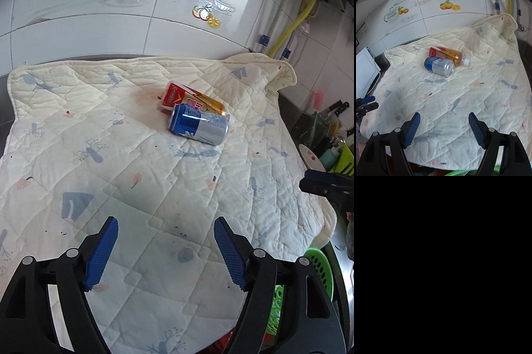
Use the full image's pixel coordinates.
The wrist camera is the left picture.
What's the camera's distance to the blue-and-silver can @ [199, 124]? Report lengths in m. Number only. 0.300
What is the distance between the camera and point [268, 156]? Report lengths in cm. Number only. 40.1
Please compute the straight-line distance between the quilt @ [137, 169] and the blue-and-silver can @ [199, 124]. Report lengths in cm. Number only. 14.0
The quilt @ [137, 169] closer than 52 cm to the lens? Yes
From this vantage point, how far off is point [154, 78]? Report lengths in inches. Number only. 14.1
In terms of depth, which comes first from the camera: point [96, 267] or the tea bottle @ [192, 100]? point [96, 267]
